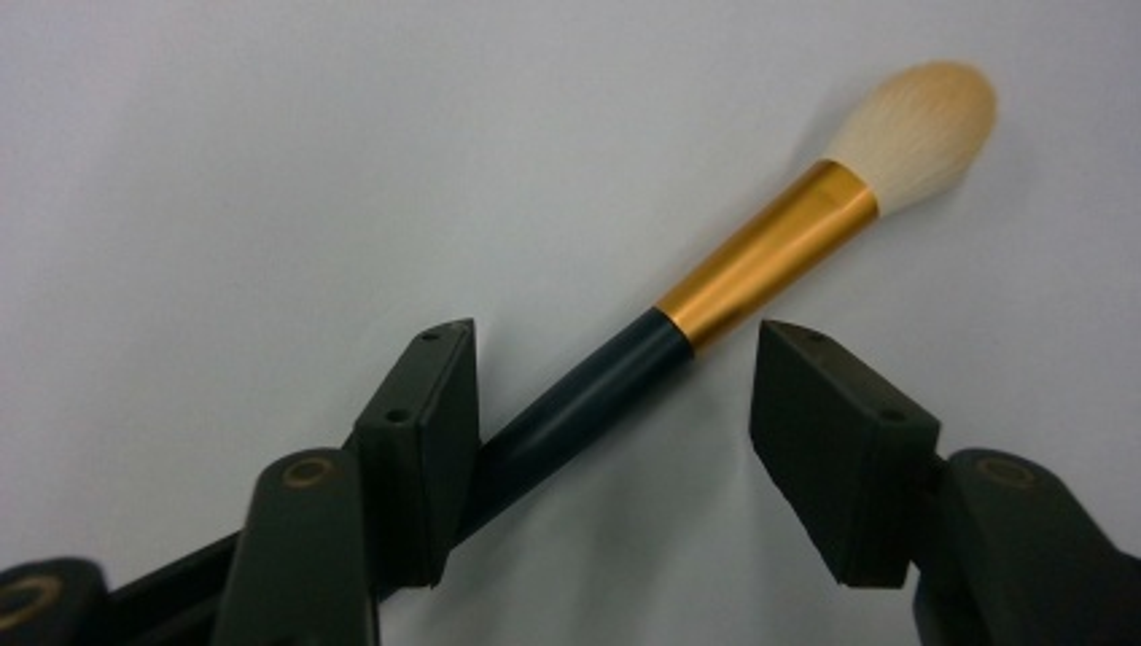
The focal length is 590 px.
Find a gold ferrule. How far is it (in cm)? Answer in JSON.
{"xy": [822, 211], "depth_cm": 11.7}
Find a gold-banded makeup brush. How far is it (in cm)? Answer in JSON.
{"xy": [905, 146], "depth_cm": 11.9}
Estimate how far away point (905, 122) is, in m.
0.12
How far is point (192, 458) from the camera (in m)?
0.11
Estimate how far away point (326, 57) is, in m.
0.13
